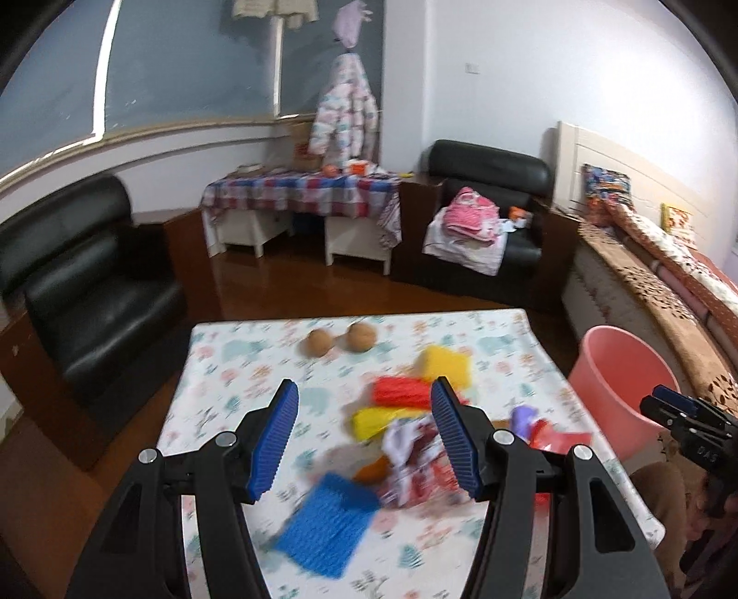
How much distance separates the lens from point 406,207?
4.258 feet

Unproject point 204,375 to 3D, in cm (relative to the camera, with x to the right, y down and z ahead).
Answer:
(-20.6, 7.9, 31.3)

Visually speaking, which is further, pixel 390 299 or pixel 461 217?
pixel 390 299

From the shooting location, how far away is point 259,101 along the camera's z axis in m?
1.693

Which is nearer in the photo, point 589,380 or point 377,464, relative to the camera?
point 377,464

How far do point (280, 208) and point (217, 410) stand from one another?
4.873 feet

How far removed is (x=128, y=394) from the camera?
65.4 centimetres

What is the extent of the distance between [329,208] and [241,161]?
104.1cm

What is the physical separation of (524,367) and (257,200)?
166.5cm

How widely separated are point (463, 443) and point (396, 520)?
18.0 centimetres

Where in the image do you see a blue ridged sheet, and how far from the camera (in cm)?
[327,529], 17.8 cm

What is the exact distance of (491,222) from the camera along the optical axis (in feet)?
4.006

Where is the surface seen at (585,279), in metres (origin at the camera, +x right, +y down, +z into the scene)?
(0.989, -0.152, 1.003)

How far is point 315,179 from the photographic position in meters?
1.399

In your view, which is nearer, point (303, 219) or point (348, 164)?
point (348, 164)

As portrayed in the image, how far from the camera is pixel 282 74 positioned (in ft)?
5.588

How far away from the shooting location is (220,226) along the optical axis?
176.6 centimetres

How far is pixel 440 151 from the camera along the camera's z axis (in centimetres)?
156.7

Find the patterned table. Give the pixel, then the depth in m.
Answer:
(240, 355), 0.348 m
